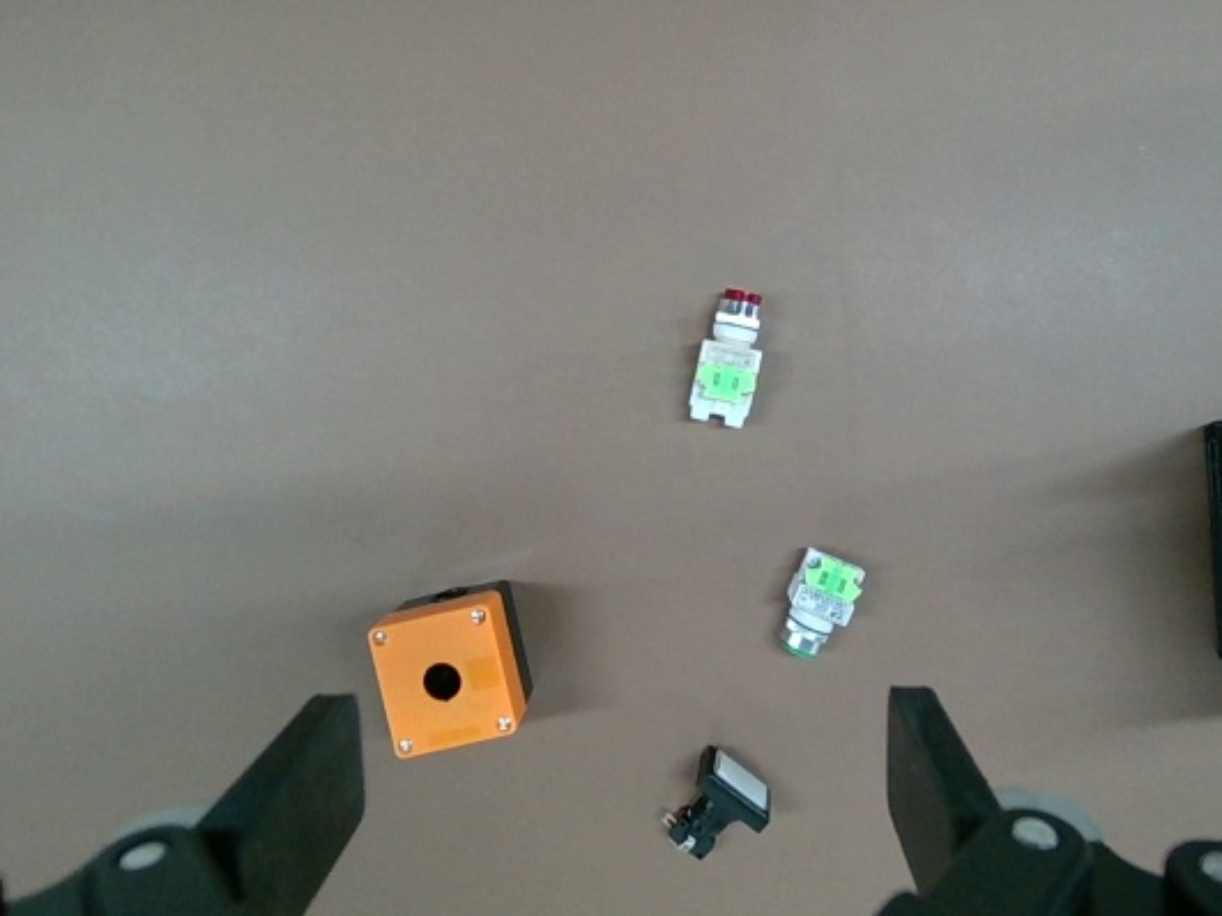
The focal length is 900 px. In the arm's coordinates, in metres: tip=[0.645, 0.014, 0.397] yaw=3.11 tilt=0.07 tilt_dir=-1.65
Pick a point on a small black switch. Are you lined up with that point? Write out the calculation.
Small black switch: pixel (723, 799)
Going straight down, the gripper lands at: (669, 461)
Error right in the picture ≈ 0.031 m
Error up in the picture ≈ -0.202 m
Picture right, in the arm's axes = (cos(yaw), sin(yaw)) = (cos(3.11), sin(3.11)) = (-1.000, 0.032)
Picture up, in the arm's axes = (-sin(yaw), cos(yaw)) = (-0.032, -1.000)
Move = error right × picture right + error up × picture up = 0.031 × (-1.000, 0.032) + (-0.202) × (-0.032, -1.000) = (-0.025, 0.203) m
Goal = tip + move = (0.645, 0.014) + (-0.025, 0.203) = (0.620, 0.217) m
Length of the move = √((-0.025)² + 0.203²) = 0.205 m
Lined up (within 0.02 m)? 0.205 ≥ 0.02, so no
